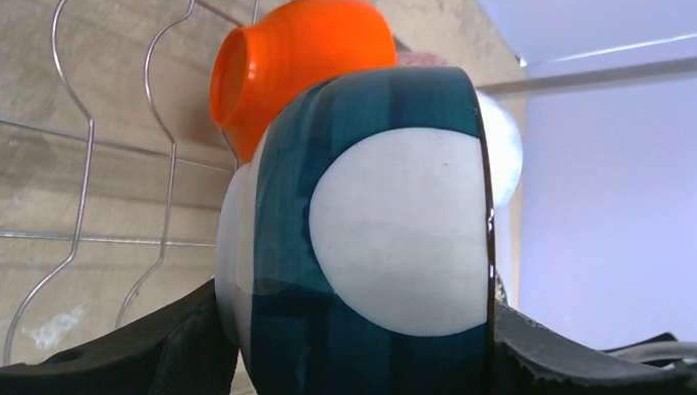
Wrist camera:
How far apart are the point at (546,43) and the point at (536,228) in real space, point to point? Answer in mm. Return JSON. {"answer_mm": 355}
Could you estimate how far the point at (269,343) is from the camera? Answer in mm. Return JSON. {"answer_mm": 87}
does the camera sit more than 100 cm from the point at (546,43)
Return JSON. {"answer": false}
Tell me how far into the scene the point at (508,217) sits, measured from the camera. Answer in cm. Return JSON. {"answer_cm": 79.3}
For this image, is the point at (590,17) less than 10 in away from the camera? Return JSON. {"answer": false}
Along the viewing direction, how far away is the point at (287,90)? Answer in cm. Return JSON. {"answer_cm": 19.5}
